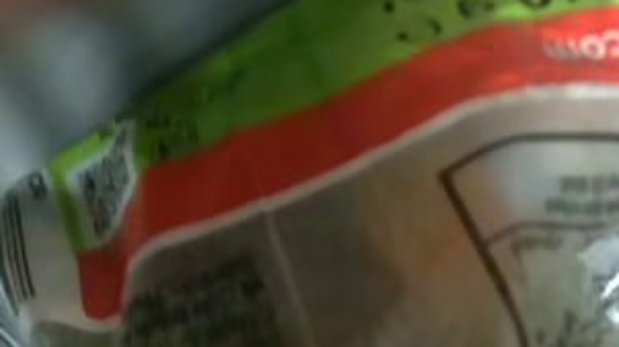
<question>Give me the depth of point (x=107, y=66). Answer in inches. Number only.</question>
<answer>3.6</answer>
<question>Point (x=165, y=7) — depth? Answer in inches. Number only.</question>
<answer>3.5</answer>
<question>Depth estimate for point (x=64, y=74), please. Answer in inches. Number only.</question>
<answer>3.6</answer>
